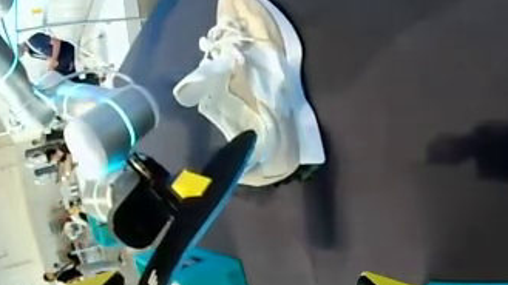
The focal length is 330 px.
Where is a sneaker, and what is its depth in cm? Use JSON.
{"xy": [252, 79], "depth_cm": 37.8}
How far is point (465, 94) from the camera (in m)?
0.253
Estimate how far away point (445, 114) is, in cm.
27.5
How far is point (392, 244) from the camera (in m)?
0.350
